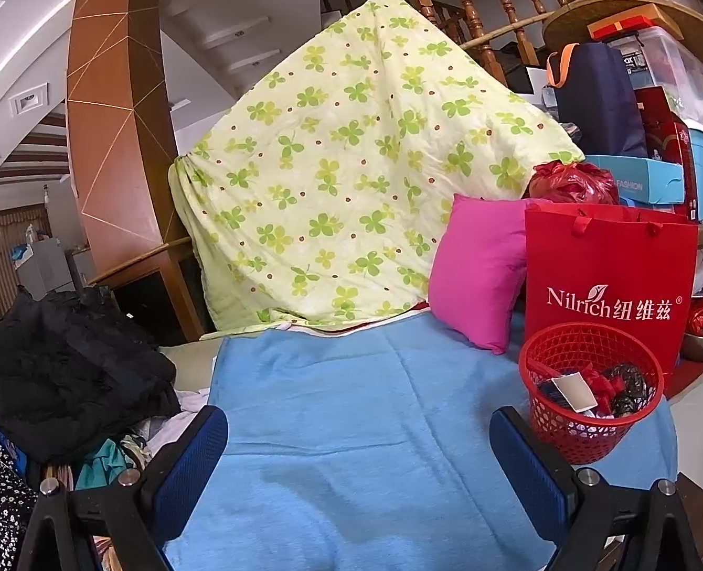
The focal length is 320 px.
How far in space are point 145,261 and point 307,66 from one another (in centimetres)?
101.9

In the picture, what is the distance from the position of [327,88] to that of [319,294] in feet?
2.777

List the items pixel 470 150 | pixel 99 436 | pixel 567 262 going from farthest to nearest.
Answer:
pixel 470 150, pixel 99 436, pixel 567 262

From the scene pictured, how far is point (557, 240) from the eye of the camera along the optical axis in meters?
0.455

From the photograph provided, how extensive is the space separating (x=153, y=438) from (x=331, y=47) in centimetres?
155.7

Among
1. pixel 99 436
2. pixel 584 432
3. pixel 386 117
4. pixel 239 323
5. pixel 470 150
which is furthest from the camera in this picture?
pixel 239 323

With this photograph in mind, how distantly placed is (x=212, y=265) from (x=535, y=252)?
1.156 metres

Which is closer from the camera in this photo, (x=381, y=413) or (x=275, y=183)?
(x=381, y=413)

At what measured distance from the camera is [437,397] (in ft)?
1.930

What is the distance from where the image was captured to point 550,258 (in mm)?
479

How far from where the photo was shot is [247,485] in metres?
0.468

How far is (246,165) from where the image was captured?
1192 mm

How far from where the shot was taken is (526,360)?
1.354 ft

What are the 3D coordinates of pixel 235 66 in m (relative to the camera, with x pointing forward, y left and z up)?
(3.204, 1.457, 2.816)

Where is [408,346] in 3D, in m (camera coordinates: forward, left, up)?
(0.817, -0.148, -0.158)

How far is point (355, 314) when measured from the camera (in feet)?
3.649

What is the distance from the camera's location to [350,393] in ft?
2.250

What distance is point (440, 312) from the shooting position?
2.857 ft

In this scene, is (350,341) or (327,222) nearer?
(350,341)

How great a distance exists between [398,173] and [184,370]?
1.020m

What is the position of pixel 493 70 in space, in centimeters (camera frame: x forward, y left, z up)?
(119.5, -67.2, 106.5)

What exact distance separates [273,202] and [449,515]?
1.167m

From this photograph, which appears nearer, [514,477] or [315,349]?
[514,477]
